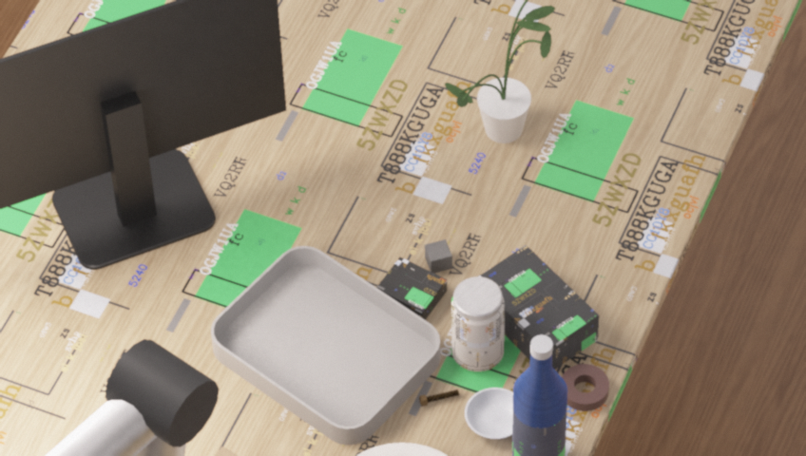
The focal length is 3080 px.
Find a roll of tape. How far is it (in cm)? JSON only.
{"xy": [590, 377], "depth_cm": 450.2}
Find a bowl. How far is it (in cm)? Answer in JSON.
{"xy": [490, 412], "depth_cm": 448.3}
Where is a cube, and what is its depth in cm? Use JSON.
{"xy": [438, 256], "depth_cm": 461.7}
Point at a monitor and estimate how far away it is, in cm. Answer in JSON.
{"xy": [134, 119], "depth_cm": 451.0}
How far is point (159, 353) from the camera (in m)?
3.96
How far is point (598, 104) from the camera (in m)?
4.83
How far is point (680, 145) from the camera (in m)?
4.78
